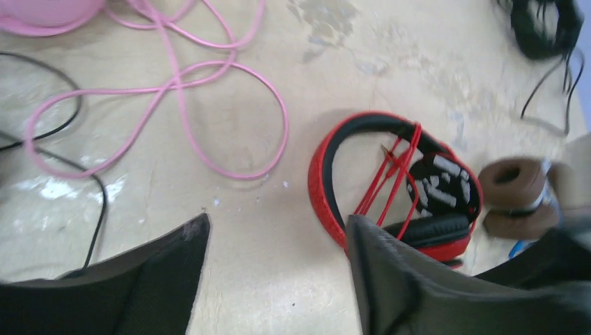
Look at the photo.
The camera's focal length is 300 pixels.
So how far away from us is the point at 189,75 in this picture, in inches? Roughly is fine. About 11 inches.
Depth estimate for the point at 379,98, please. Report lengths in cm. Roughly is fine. About 38 centimeters.
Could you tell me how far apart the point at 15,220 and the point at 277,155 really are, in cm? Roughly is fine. About 21 centimeters.
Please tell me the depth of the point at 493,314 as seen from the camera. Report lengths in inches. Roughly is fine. About 2 inches.
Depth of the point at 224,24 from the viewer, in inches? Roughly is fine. About 12 inches.
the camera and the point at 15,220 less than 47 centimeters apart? Yes.
